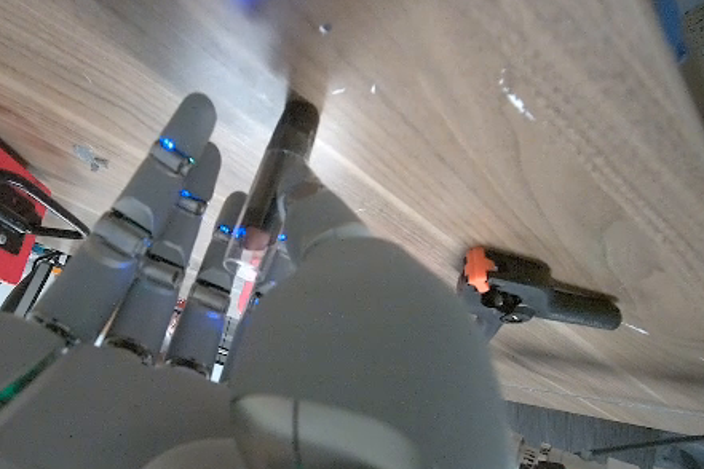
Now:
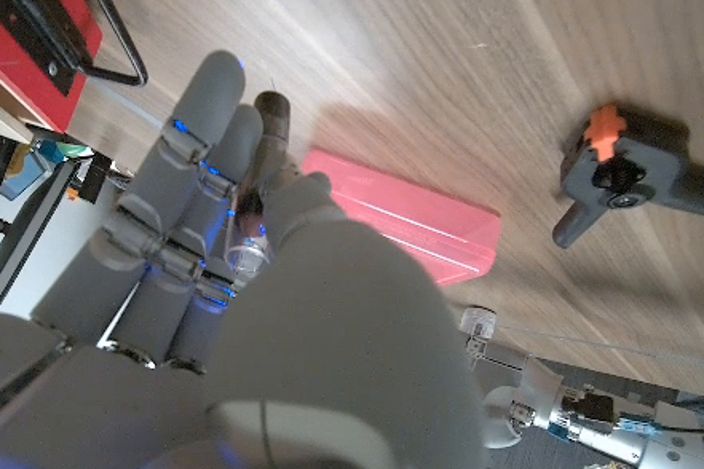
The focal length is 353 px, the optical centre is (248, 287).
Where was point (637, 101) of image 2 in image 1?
[498, 246]
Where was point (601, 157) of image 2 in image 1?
[479, 289]
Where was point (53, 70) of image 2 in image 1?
[2, 240]
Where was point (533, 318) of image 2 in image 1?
[498, 375]
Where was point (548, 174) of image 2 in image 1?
[455, 284]
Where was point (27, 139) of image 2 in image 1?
out of view
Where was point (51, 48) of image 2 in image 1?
out of view
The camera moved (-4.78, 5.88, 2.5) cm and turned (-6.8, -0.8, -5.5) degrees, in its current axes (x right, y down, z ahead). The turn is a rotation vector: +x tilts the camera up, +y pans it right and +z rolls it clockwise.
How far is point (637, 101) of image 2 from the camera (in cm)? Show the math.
In image 1: (498, 246)
Lens distortion: small, but non-square pixels can throw off triangulation
Depth ≈ 19.2 cm
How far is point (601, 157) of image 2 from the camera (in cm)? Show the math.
In image 1: (479, 289)
Lens distortion: small, but non-square pixels can throw off triangulation
Depth ≈ 20.4 cm
